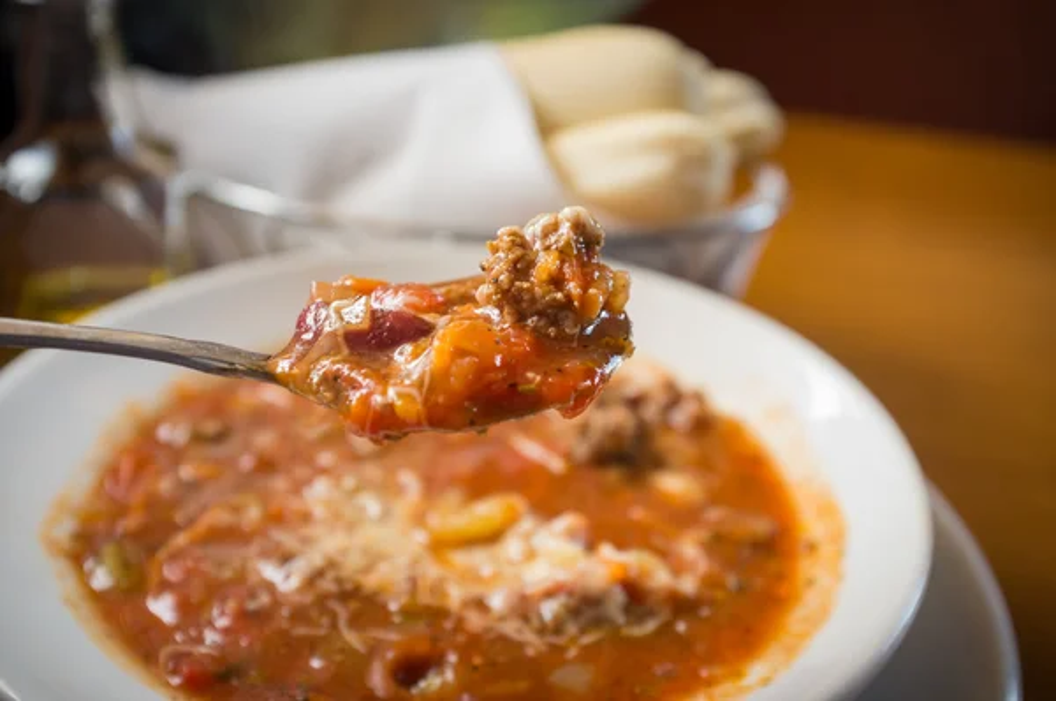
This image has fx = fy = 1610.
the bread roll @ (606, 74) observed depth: 52cm.
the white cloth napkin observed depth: 52cm.
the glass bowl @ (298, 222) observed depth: 50cm.
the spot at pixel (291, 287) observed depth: 48cm.
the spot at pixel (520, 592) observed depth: 41cm.
